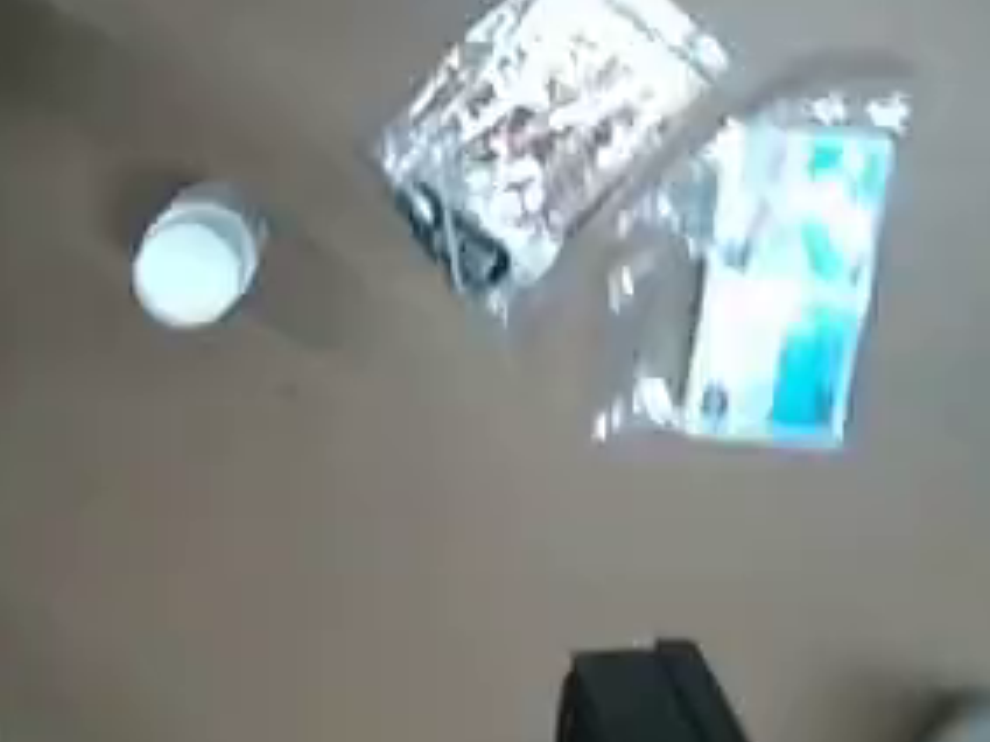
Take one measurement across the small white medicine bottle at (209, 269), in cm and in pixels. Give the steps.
True size: about 3.6 cm
Endpoints: (155, 215), (239, 299)
Apparent size = sqrt((239 - 155)^2 + (299 - 215)^2) = 119 px
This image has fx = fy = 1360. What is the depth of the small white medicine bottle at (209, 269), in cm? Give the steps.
Distance from the camera = focal length * true size / apparent size = 1360 * 3.6 / 119 = 41.1 cm
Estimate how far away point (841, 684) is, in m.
0.484
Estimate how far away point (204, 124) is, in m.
0.451
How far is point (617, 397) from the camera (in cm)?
46.5
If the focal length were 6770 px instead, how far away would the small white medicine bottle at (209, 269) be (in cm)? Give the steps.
Distance from the camera = focal length * true size / apparent size = 6770 * 3.6 / 119 = 204.8 cm
